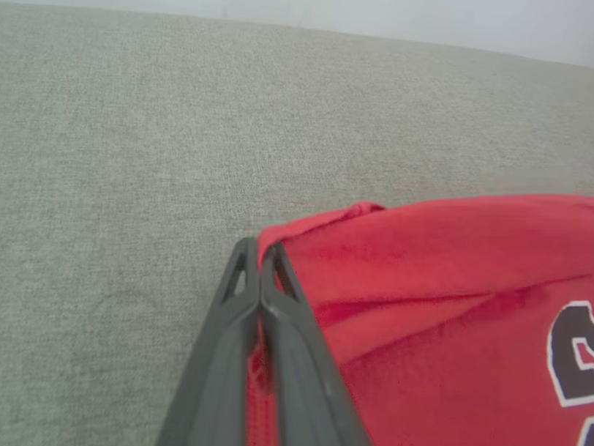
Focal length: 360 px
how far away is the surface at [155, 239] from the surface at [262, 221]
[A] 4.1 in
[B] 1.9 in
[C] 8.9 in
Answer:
B
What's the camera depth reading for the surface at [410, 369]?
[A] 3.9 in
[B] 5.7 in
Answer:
B
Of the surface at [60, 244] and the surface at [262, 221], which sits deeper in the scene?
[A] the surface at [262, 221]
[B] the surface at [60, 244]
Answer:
A
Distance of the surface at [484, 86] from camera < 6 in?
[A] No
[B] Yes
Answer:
A
